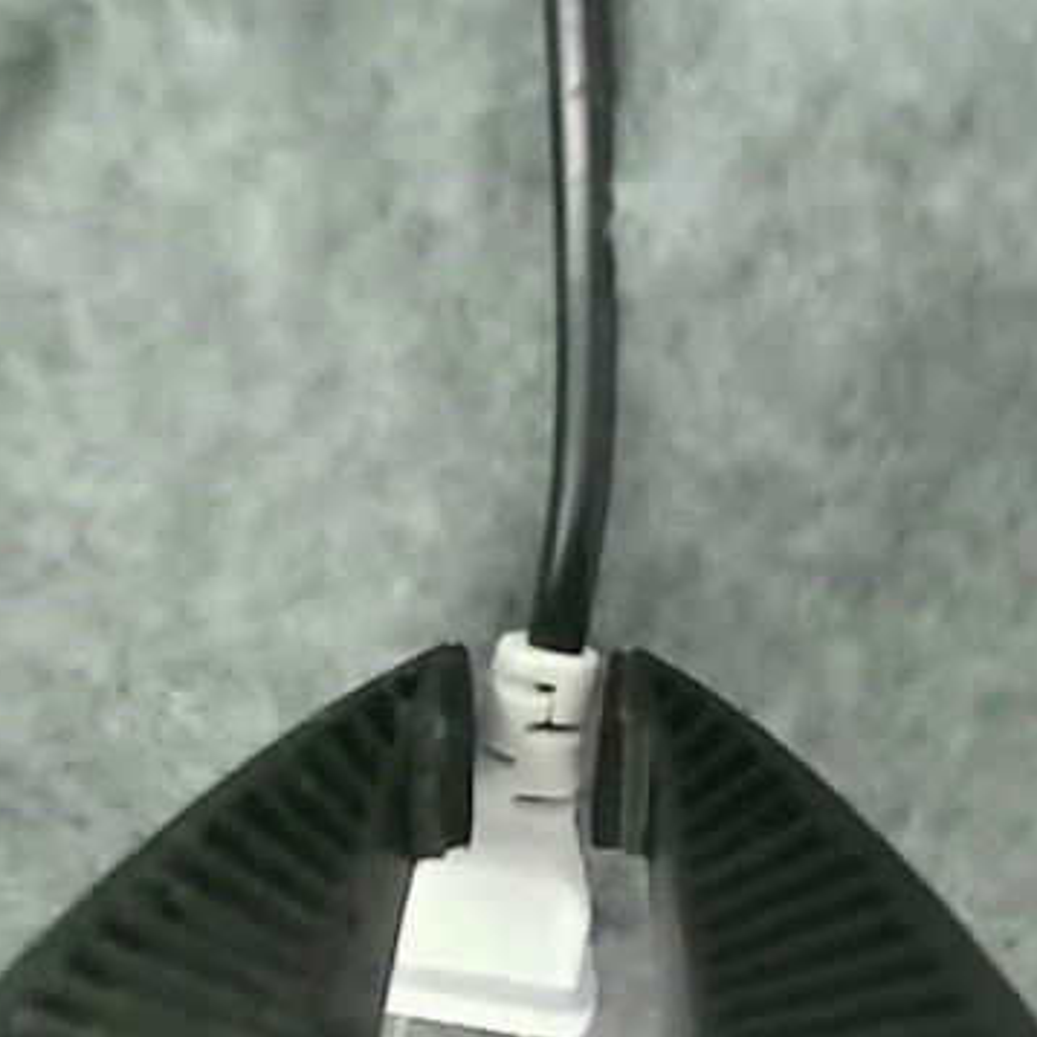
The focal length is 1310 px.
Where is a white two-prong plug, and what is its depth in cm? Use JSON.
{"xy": [493, 960], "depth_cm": 13.1}
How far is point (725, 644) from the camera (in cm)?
14.0
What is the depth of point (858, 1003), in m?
0.086
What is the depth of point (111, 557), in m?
0.132
